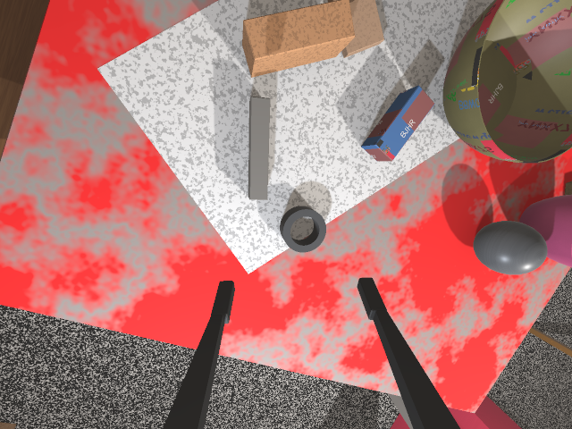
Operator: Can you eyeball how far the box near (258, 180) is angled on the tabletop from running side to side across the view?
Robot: Around 87°.
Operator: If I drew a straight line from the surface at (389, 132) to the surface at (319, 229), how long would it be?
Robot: Around 12 cm.
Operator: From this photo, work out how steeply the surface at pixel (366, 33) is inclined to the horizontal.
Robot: Around 0°.
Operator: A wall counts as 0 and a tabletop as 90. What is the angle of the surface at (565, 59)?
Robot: Around 24°.
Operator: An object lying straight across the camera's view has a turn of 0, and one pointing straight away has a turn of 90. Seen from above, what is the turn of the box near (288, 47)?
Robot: Around 16°.
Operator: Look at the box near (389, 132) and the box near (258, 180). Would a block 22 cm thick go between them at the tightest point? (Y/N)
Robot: N.
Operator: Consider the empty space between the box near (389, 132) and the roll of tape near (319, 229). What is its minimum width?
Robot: Around 9 cm.
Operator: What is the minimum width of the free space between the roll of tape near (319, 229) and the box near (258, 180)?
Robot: Around 3 cm.
